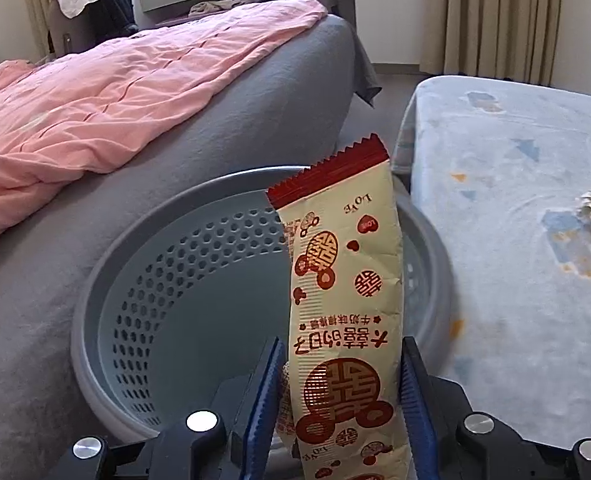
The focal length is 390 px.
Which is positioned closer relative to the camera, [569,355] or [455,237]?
[569,355]

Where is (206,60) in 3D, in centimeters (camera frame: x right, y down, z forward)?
(-16.1, -31.1, 60.6)

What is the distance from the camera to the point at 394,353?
0.329ft

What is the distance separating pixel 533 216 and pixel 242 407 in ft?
0.972

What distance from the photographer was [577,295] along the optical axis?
0.695 feet

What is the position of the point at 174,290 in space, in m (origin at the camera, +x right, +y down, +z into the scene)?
(-0.116, 0.047, 0.355)

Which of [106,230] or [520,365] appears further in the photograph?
[106,230]

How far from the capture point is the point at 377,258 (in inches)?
3.91

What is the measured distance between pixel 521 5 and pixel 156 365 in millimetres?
2034

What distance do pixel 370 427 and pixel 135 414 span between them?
16.7cm

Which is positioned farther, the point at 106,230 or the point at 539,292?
the point at 106,230

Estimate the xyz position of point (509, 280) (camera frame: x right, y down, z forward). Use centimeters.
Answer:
(14.6, 2.7, 23.3)

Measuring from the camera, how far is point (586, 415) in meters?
0.149

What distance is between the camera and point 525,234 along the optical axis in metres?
0.265

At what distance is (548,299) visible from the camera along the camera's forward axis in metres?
0.215

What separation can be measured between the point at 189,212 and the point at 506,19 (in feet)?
6.292

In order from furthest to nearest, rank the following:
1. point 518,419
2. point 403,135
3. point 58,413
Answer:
point 403,135 > point 58,413 > point 518,419

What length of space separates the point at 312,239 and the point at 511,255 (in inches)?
8.18

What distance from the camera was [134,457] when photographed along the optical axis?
71 mm

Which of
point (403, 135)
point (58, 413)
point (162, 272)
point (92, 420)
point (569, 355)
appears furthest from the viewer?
point (403, 135)

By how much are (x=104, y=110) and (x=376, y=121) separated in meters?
1.219

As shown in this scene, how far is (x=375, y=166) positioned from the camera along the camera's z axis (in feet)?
0.334

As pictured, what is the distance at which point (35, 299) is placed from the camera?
0.254m
